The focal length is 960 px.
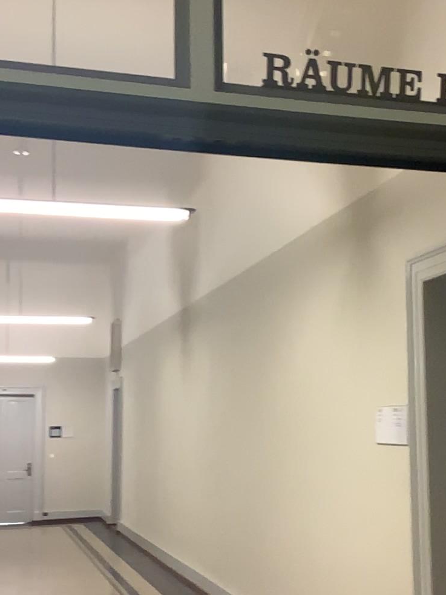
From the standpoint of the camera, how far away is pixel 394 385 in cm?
482

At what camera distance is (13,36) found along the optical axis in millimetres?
1578

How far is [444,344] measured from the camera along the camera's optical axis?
189 inches

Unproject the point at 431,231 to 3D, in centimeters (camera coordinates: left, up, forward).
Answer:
(-101, 32, 465)

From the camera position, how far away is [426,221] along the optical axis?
15.4 feet

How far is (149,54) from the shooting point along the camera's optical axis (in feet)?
5.35

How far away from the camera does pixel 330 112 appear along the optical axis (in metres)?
1.69

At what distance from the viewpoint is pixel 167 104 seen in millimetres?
1618

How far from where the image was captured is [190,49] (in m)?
1.65

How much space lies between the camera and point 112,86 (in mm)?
1594
